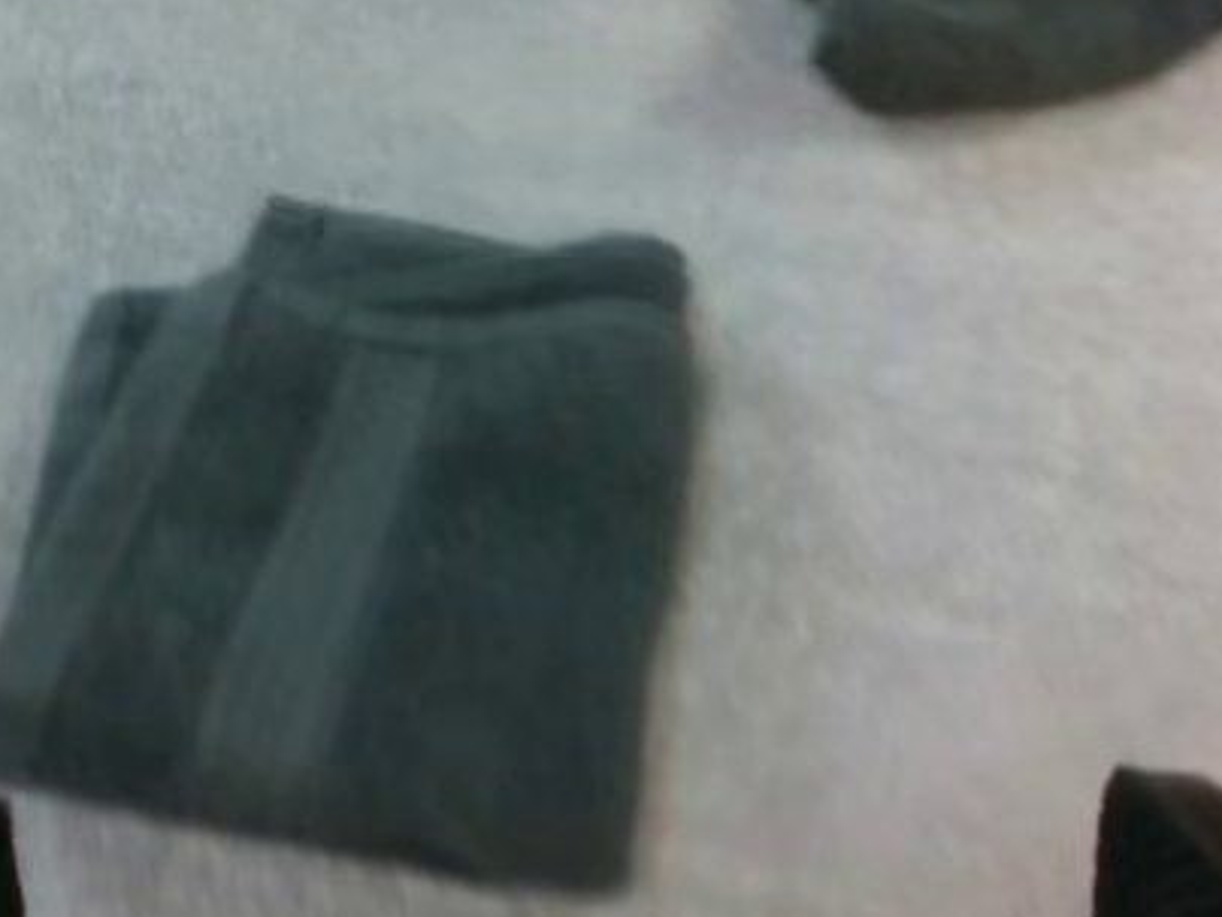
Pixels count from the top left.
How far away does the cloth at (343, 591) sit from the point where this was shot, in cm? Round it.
43 cm.
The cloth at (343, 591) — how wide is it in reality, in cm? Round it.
15 cm.
